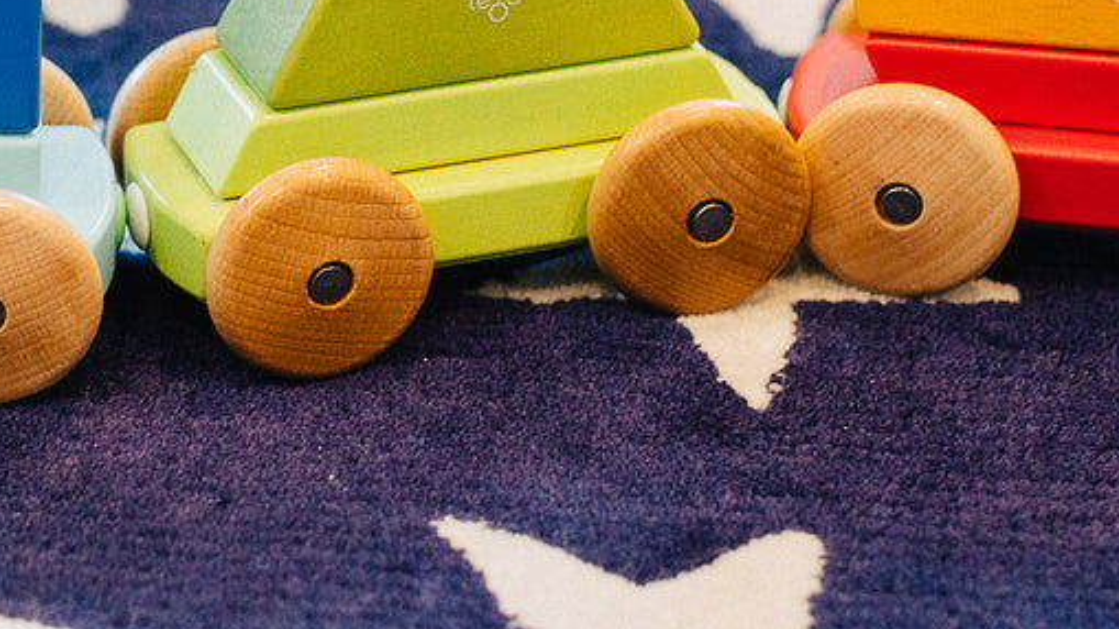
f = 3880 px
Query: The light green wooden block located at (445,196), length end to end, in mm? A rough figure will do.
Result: 107mm
